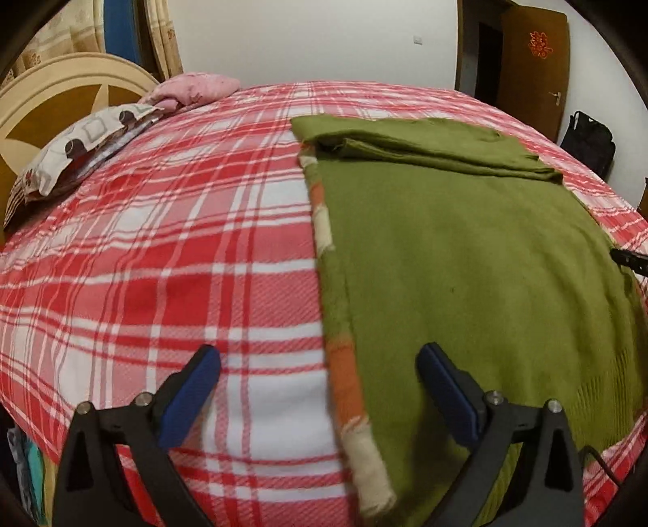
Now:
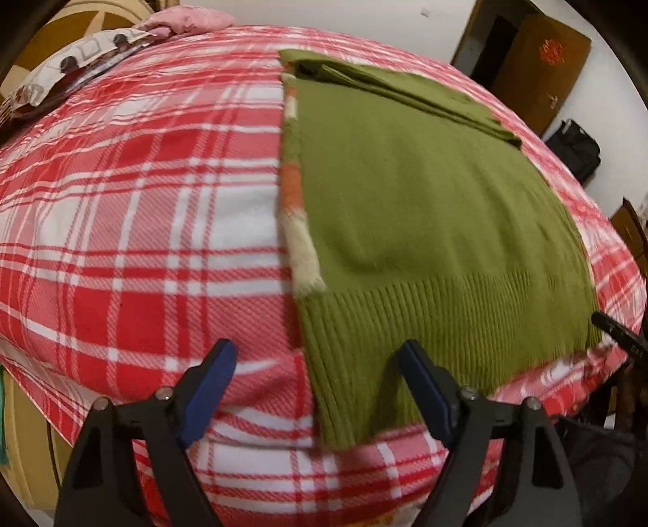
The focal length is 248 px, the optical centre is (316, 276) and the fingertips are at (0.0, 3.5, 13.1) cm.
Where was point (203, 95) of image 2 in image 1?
[212, 202]
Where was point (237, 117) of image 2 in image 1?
[258, 247]
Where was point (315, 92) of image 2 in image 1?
[343, 179]
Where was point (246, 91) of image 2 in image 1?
[261, 191]
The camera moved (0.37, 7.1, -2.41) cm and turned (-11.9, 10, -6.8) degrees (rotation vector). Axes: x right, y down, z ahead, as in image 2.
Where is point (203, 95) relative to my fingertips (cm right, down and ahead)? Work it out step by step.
Match in image 1: (212, 202)
Lens distortion: too large to triangulate
Depth by eye ≈ 18.3 cm
Right of the camera ≈ -11.5 cm
Down from the camera ≈ -18.4 cm
Offset = (right, down, depth) - fingertips = (-11.5, -18.4, 18.3) - (0.0, 3.5, 13.1) = (-11.5, -21.9, 5.2) cm
Would the fingertips close on that exact spot? no
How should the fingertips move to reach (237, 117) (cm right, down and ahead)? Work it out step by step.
Match in image 1: (258, 247)
Lens distortion: too large to triangulate
Depth by eye ≈ 16.1 cm
Right of the camera ≈ -6.3 cm
Down from the camera ≈ -12.6 cm
Offset = (right, down, depth) - fingertips = (-6.3, -12.6, 16.1) - (0.0, 3.5, 13.1) = (-6.3, -16.1, 3.0) cm
Would the fingertips close on that exact spot? no
